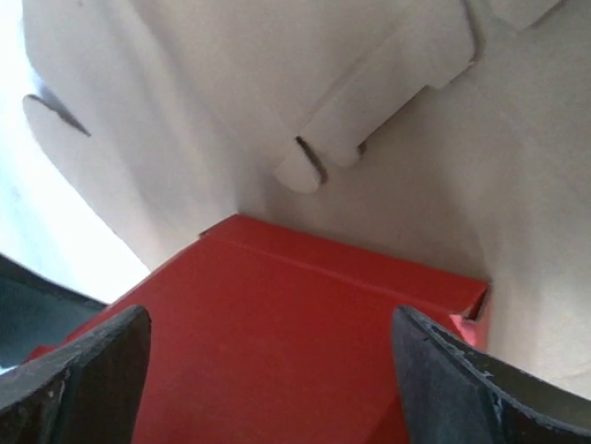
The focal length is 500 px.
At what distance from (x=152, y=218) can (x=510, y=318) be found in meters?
0.213

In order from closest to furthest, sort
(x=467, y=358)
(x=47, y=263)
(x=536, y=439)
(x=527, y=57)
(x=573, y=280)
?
(x=536, y=439) → (x=467, y=358) → (x=527, y=57) → (x=573, y=280) → (x=47, y=263)

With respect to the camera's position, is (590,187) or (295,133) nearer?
(590,187)

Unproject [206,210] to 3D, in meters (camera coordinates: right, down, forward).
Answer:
(-0.048, -0.006, 0.266)

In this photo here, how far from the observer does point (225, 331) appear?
17.8cm

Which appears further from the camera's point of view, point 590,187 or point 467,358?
point 590,187

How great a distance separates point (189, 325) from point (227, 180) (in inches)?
3.32

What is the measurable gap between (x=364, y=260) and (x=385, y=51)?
8.0 cm

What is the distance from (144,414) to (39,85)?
0.822 feet

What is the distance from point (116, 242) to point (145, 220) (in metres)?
0.056

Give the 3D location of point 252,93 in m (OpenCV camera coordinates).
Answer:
(-0.017, -0.051, 0.202)

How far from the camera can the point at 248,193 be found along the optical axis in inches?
9.38

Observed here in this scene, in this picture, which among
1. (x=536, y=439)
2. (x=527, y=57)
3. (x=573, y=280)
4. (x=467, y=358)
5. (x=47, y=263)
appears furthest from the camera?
(x=47, y=263)

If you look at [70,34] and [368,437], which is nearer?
[368,437]

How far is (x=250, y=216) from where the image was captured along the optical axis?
24.5 centimetres

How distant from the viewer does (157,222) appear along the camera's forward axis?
0.305m

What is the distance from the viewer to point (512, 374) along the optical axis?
9.2cm

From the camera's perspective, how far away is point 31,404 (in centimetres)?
7.5

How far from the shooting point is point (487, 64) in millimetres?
144

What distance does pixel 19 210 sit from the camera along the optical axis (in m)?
0.463

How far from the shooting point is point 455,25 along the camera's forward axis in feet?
0.472

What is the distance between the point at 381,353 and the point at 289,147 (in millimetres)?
90

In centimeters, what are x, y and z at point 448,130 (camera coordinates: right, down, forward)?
(4.9, -2.9, 16.1)
